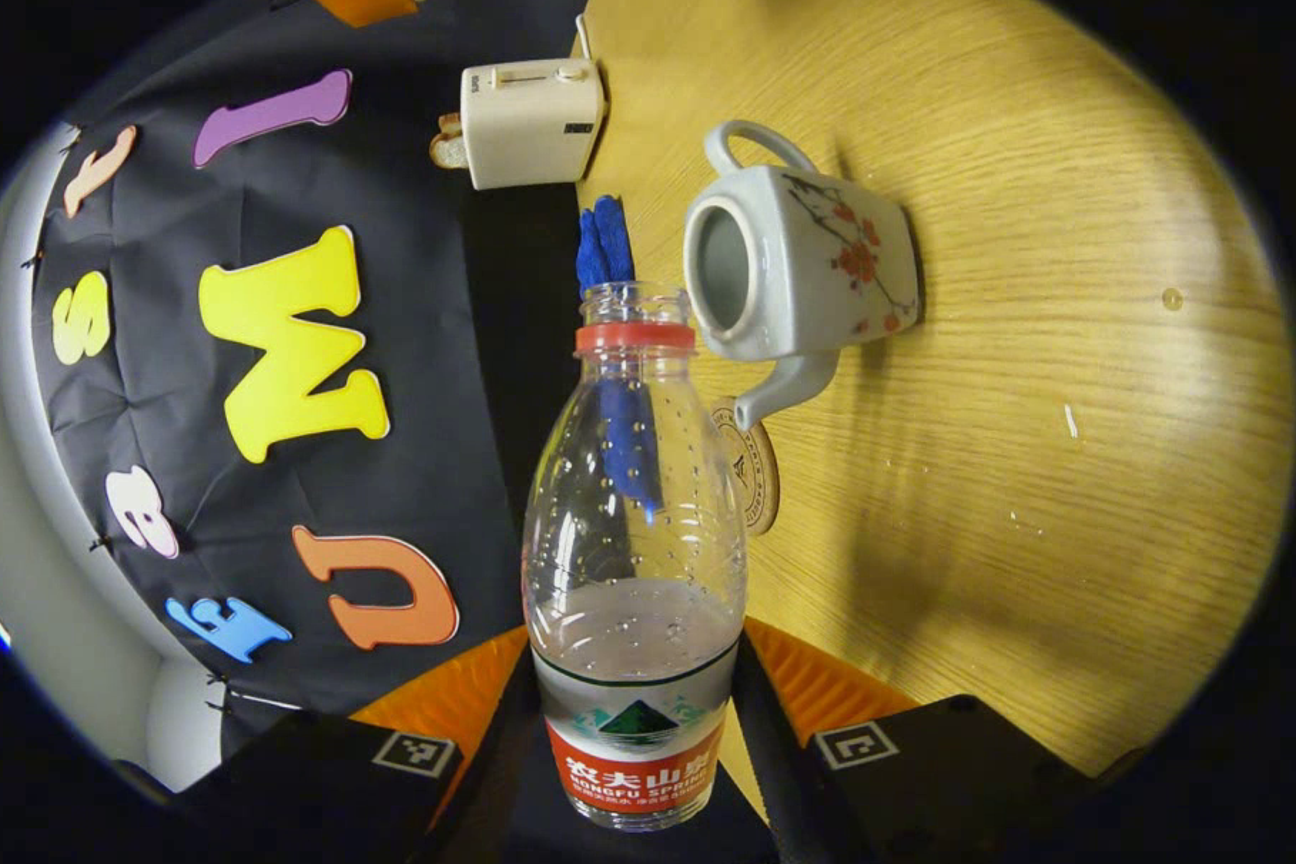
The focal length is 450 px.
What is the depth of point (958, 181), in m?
0.090
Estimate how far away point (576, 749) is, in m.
0.094
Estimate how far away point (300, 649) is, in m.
0.644
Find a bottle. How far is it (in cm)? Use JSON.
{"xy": [632, 541], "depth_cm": 9.3}
